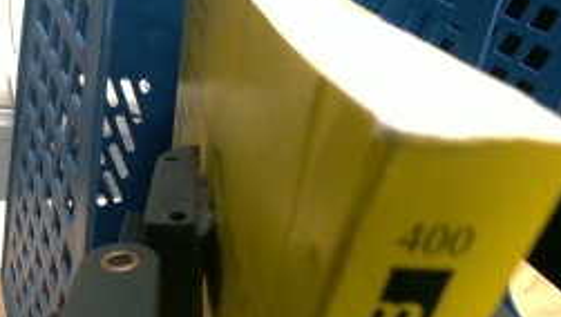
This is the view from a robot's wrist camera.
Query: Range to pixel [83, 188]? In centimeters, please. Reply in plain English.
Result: Pixel [83, 188] lies at roughly 14.2cm from the camera.
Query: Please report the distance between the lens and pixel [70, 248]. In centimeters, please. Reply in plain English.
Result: Looking through the camera, pixel [70, 248] is about 15.4cm away.
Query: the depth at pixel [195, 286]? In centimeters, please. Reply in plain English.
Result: Pixel [195, 286] lies at roughly 8.4cm from the camera.
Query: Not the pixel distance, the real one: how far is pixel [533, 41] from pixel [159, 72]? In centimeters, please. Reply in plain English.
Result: Pixel [533, 41] and pixel [159, 72] are 20.3cm apart.
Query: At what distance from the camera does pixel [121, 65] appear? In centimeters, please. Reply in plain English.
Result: The range from the camera to pixel [121, 65] is 24.5cm.
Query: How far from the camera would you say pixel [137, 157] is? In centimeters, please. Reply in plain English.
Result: Pixel [137, 157] sits 27.7cm from the camera.
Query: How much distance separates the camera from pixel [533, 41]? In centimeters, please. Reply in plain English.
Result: In camera coordinates, pixel [533, 41] has a depth of 28.7cm.
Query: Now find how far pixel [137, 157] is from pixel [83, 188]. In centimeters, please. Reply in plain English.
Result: Pixel [137, 157] lies at a distance from pixel [83, 188] of about 13.7cm.
